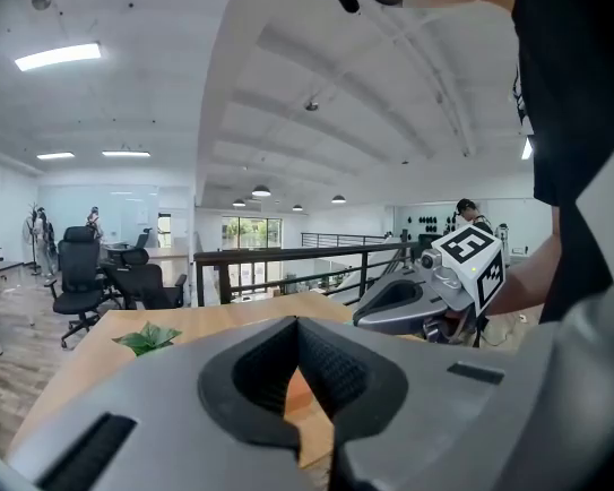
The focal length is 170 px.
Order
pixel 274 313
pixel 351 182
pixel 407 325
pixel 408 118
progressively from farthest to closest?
1. pixel 351 182
2. pixel 408 118
3. pixel 274 313
4. pixel 407 325

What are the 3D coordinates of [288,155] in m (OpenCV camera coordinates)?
(-0.546, -2.801, 4.866)

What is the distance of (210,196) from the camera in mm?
6476

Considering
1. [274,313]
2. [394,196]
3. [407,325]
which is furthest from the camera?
[394,196]

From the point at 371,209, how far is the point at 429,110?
13.911 feet

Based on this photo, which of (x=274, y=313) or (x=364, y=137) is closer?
(x=274, y=313)

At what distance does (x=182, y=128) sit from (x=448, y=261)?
5.233m

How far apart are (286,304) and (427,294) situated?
0.836 meters

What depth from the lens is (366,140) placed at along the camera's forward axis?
14.255 ft

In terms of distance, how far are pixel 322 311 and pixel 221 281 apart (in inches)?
25.28

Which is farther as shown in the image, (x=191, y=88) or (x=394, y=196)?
(x=394, y=196)

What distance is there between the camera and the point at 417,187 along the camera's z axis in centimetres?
499.8

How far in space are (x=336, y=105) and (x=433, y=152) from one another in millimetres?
3776

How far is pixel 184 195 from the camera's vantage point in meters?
4.578

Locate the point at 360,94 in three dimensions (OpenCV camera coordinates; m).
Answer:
(1.000, -2.697, 2.363)

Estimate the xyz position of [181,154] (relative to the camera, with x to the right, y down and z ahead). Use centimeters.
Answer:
(-385.4, -277.6, 405.7)

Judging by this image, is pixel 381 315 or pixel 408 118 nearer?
pixel 381 315

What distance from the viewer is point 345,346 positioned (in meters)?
0.074

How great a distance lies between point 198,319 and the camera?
2.197 feet

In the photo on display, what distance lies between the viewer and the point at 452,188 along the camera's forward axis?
4178mm

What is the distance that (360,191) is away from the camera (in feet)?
21.245

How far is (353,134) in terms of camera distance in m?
4.054

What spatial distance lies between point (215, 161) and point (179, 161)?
1169mm
